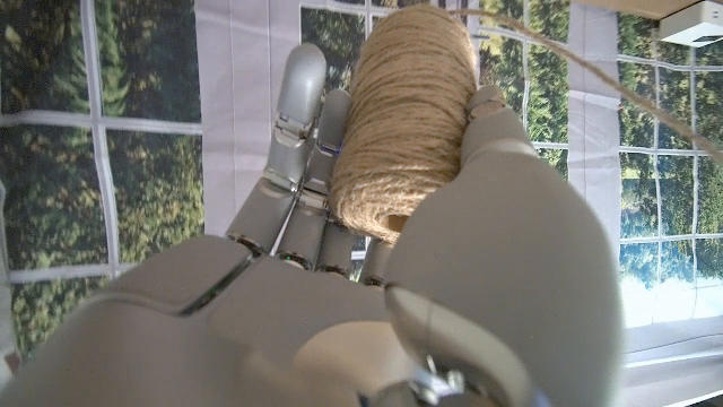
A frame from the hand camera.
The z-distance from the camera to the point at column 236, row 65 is 39.8cm.
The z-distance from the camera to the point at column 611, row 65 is 58.2cm.
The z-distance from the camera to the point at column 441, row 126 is 9.2cm.
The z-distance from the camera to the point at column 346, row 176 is 9.9cm.
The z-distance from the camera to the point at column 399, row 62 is 10.1cm.
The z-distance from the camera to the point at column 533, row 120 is 52.9cm.
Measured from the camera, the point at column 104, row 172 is 36.7cm away.
